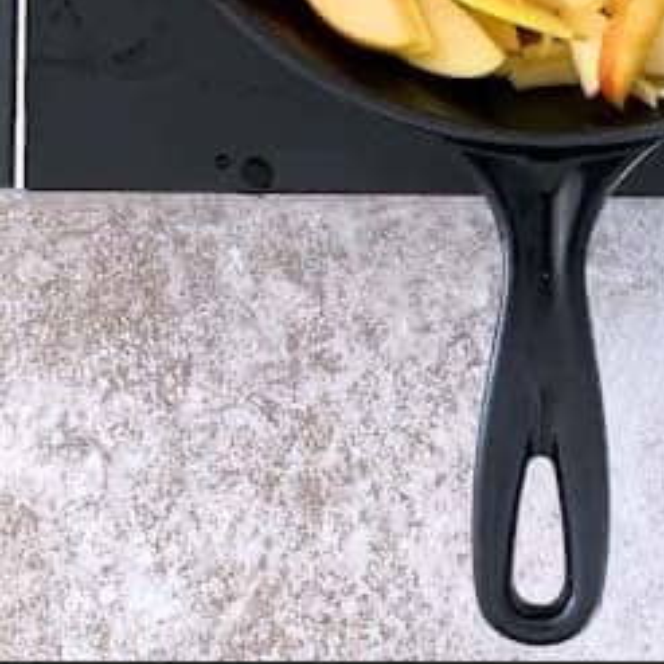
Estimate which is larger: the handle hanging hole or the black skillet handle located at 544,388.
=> black skillet handle
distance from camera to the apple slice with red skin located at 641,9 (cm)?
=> 87
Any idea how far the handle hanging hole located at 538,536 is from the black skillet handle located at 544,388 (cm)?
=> 14
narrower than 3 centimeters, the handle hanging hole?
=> yep
